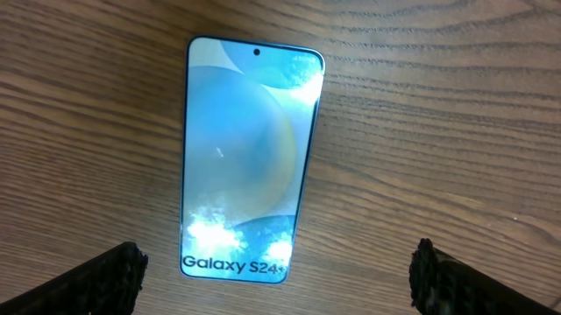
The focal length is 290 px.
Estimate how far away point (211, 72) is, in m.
0.154
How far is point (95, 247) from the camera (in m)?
0.195
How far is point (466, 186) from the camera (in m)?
0.195
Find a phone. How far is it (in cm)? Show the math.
Pixel: (254, 81)
Endpoints: (184, 155), (306, 166)
Size in the image = sqrt((306 - 184)^2 + (166 - 155)^2) = 122 px
Physical size: about 7.2 cm
Depth = focal length * physical size / size in the image = 290 * 7.2 / 122 = 17.1 cm
